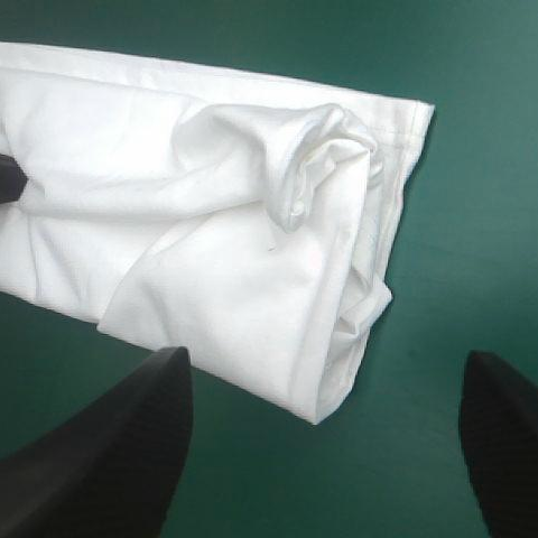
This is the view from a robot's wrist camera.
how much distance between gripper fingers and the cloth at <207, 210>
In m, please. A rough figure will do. 0.15 m
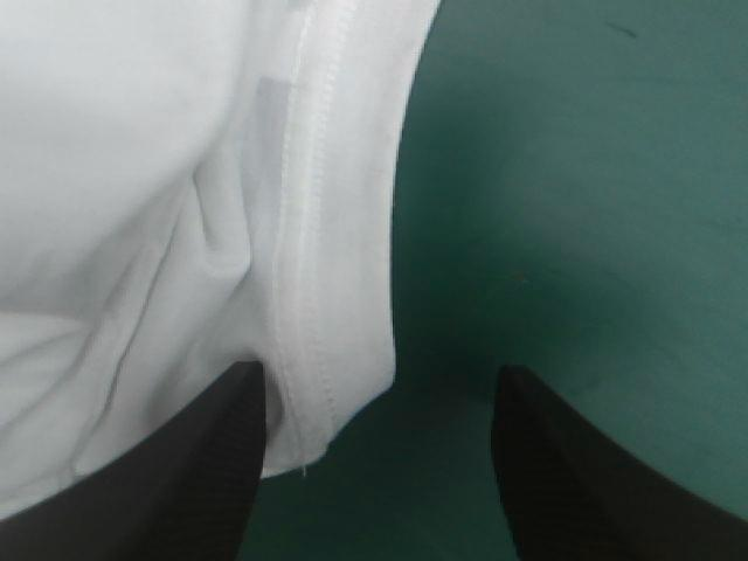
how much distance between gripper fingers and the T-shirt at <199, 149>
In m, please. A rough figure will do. 0.06 m
